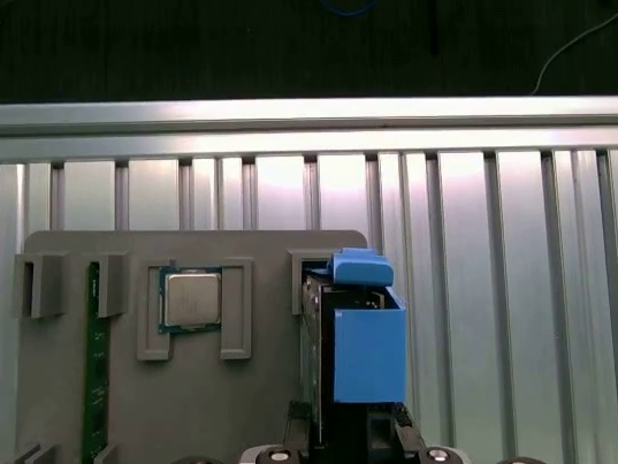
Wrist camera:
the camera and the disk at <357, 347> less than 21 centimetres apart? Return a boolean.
true
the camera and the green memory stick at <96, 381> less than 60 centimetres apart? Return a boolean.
true
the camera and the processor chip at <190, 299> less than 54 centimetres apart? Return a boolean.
true
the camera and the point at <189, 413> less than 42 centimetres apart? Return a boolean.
true
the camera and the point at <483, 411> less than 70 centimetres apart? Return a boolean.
true
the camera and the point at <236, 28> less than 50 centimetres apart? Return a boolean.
false
